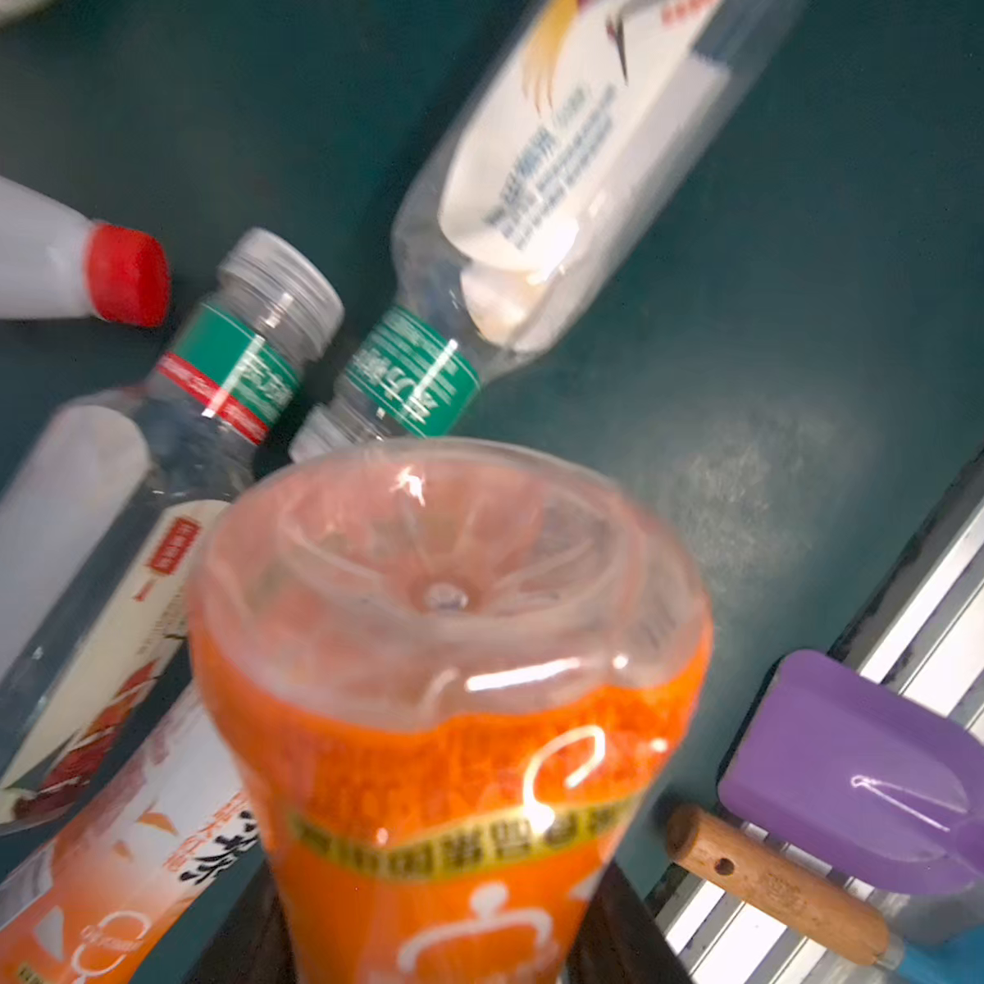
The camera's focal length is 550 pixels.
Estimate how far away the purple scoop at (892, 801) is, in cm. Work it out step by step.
Actual span ≈ 6.5 cm
Edges: (854, 876), (937, 716)
Span in pixels = sqrt((937 - 854)^2 + (876 - 716)^2) = 180 px
Depth = focal length * actual span / span in pixels = 550 * 6.5 / 180 = 19.9 cm
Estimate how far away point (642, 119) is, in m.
0.143
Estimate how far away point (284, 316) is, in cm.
17.6
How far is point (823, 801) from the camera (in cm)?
21.0
